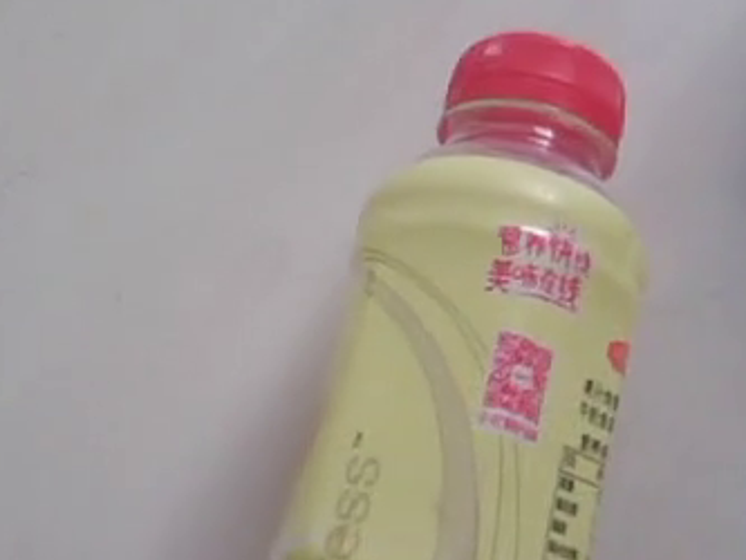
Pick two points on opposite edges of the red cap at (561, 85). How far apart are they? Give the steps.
Real size ≈ 3.7 cm
Edge pixels: (457, 64), (624, 98)
Apparent size = √((624 - 457)² + (98 - 64)²) = 170 px
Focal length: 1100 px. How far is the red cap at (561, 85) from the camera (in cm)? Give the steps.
Depth = focal length × real size / apparent size = 1100 × 3.7 / 170 = 23.9 cm
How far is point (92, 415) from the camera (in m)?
0.27
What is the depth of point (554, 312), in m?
0.21
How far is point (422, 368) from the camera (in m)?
0.20
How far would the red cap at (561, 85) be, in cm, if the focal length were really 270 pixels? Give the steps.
Depth = focal length × real size / apparent size = 270 × 3.7 / 170 = 5.9 cm
